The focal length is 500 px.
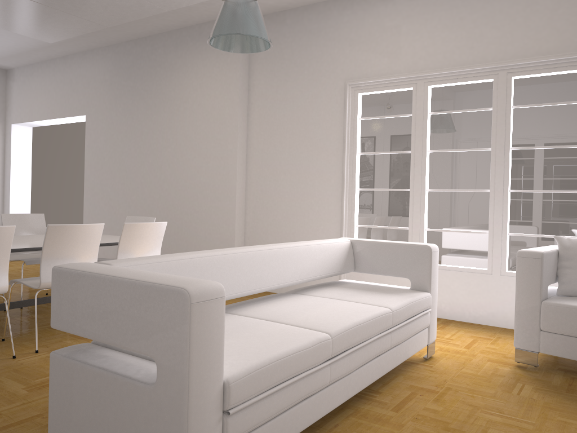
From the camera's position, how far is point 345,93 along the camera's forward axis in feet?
18.6

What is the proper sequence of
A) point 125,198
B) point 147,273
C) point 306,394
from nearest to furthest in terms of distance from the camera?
point 147,273, point 306,394, point 125,198

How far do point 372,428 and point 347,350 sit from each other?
0.41 metres

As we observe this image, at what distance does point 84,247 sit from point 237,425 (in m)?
2.54

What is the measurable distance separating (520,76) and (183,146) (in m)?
4.25

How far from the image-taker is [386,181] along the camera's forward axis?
5.46 meters

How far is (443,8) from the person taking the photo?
508 cm

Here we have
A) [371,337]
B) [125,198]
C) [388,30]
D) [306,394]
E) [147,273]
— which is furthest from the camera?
[125,198]

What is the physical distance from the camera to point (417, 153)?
522cm

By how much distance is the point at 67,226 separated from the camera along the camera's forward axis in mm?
3692

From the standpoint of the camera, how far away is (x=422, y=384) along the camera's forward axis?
3.18 meters

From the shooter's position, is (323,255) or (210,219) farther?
(210,219)

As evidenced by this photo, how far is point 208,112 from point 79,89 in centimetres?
297

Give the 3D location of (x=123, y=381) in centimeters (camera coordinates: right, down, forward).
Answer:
(-59, 63, 179)

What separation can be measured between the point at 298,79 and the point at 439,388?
405 centimetres

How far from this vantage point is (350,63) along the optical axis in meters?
5.66

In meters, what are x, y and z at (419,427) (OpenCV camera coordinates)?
(0.67, 1.14, 2.57)

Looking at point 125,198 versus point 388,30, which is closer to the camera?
point 388,30

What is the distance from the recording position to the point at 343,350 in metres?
2.49

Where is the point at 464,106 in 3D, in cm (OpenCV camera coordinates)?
(176, -100, 500)

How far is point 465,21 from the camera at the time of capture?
4.96 meters

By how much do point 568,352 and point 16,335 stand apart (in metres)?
4.14
